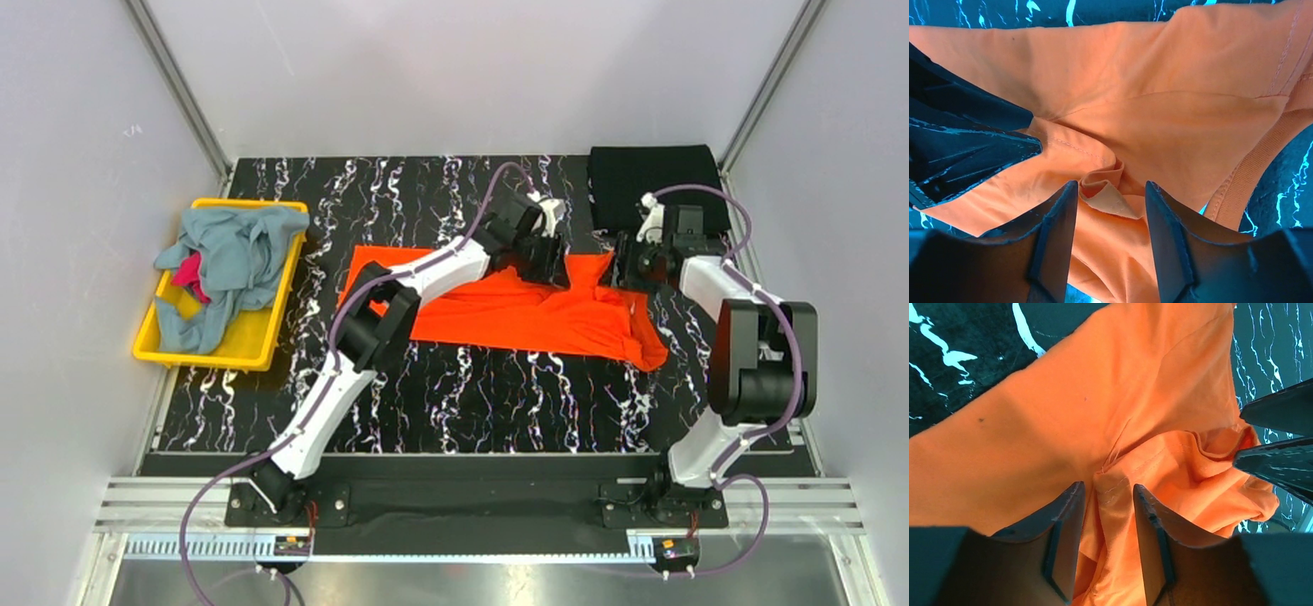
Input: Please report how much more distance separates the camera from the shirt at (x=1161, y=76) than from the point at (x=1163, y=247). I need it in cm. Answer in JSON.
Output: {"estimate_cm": 6.3}
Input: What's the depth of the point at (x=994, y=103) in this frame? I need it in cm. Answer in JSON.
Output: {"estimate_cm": 18.7}
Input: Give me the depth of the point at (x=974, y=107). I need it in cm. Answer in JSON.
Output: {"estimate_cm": 18.3}
